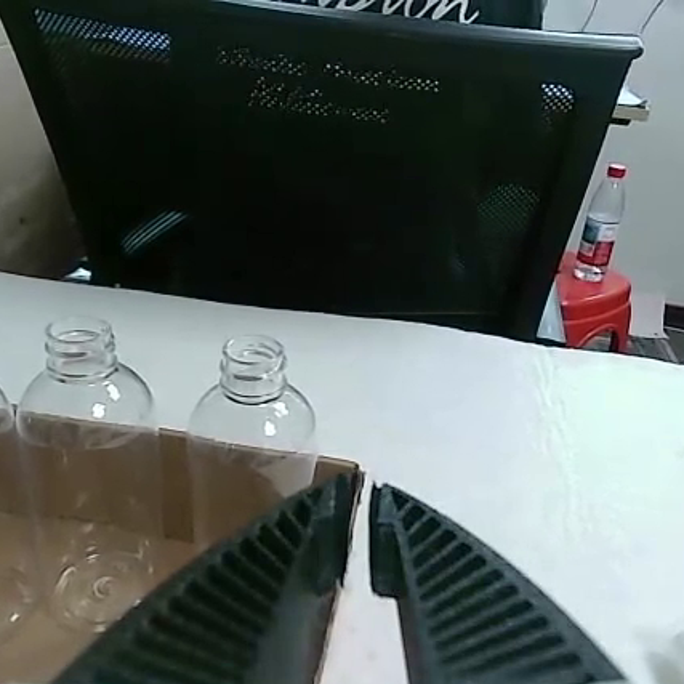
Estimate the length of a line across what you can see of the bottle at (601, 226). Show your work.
True size ≈ 21.7 cm
Edge pixels: (588, 280), (617, 164)
Apparent size = √((617 − 588)² + (280 − 164)²) = 120 px
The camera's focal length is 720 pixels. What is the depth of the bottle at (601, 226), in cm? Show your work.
Distance = focal length × true size / apparent size = 720 × 21.7 / 120 = 130.2 cm
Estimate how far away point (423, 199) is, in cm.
57.0
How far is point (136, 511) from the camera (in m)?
0.248
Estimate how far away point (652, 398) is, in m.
0.420
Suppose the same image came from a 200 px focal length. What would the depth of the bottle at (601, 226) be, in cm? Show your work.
Distance = focal length × true size / apparent size = 200 × 21.7 / 120 = 36.2 cm
